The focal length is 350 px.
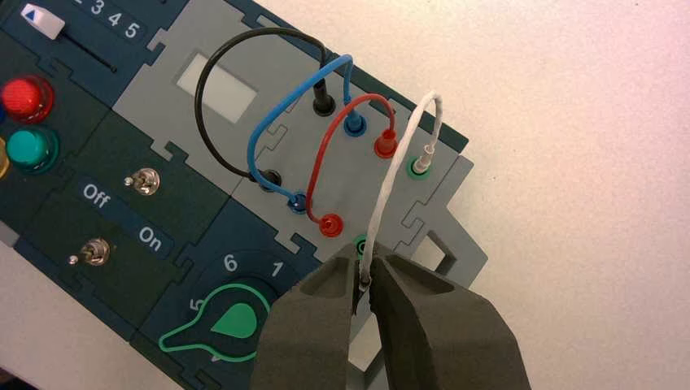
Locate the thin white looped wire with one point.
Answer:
[386, 189]

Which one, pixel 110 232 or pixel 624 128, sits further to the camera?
pixel 624 128

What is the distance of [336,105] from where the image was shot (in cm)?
21.1

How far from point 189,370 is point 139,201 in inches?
4.22

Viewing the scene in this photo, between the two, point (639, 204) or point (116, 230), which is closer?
point (116, 230)

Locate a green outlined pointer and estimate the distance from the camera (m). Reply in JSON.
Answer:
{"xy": [237, 322], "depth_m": 0.184}

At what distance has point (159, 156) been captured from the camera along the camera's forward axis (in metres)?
0.217

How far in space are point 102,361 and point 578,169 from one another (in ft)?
1.436

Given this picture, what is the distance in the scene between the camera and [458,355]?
7.0 centimetres

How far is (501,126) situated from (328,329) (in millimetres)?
271

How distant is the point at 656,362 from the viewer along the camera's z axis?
26.7cm

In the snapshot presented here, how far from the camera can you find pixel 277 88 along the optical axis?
0.707 ft

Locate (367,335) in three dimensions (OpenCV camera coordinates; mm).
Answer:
(22, 113, 281)

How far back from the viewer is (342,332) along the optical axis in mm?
72

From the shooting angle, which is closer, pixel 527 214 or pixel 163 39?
pixel 163 39

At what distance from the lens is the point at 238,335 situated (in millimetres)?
184

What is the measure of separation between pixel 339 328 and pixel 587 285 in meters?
0.286

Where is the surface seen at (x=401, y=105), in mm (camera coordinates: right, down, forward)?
(37, -56, 210)

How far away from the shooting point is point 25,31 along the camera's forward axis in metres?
0.229
